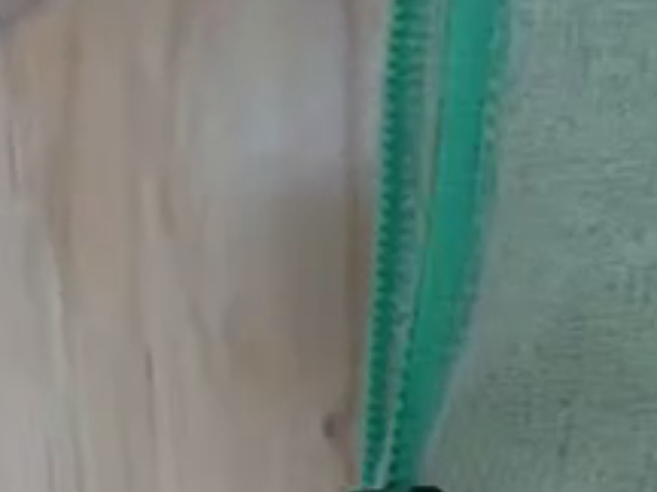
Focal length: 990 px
1. What is the depth value of pixel (138, 463)? Answer in a sentence.
The depth of pixel (138, 463) is 15.7 centimeters.
2. Depth reading at pixel (570, 332)? Answer in a sentence.
Pixel (570, 332) sits 13.4 centimeters from the camera.
3. From where this photo was taken, how far away is pixel (330, 262)? Answer in a sentence.
Along the camera's viewing axis, pixel (330, 262) is 14.4 centimeters out.
4. Would you say pixel (527, 280) sits under 6.9 centimeters away from the camera? Answer yes or no.
No.
5. Find the depth of pixel (415, 299). Answer in a sentence.
From the lens, pixel (415, 299) is about 14.0 centimeters away.
